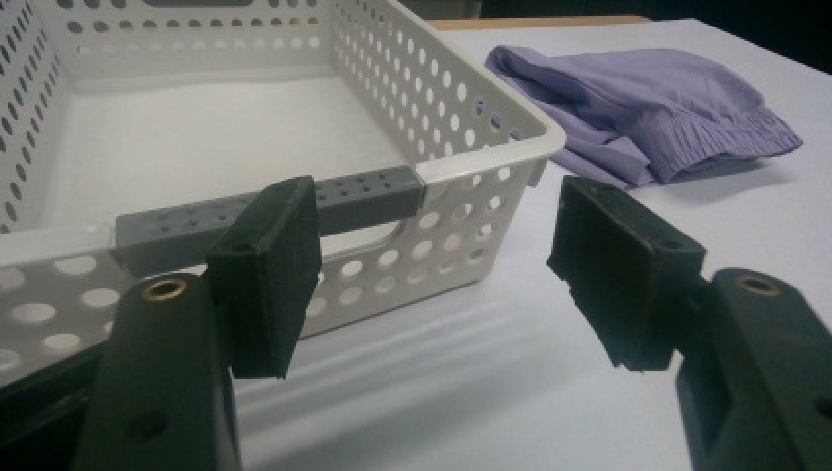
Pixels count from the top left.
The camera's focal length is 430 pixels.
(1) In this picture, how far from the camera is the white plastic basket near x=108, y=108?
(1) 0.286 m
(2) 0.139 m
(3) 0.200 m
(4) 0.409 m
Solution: (1) 0.286 m
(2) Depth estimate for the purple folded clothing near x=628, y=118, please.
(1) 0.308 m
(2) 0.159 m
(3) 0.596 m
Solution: (1) 0.308 m
